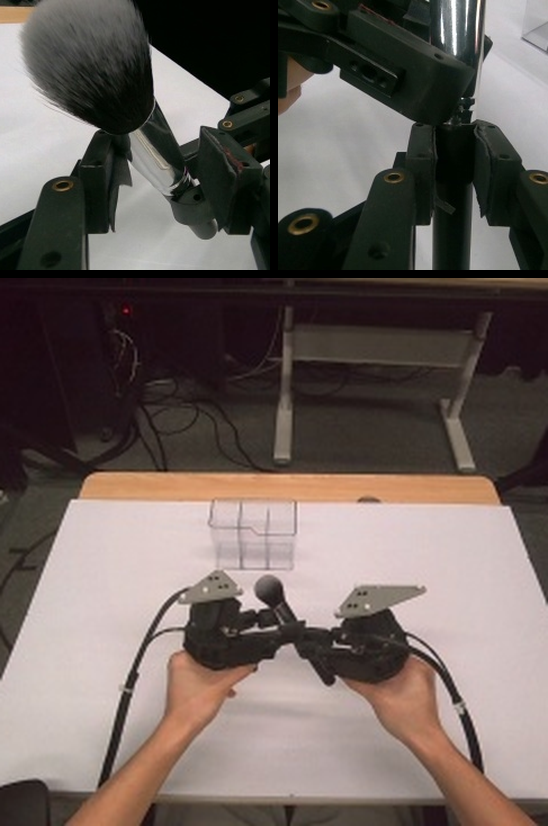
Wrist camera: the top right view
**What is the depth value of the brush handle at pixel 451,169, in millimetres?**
87 millimetres

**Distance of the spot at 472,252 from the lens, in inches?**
6.5 inches

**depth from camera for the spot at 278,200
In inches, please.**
8.6 inches

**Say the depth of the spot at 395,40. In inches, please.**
2.8 inches

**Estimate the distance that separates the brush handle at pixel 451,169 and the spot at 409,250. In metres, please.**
0.044 metres

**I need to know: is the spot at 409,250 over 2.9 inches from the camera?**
no

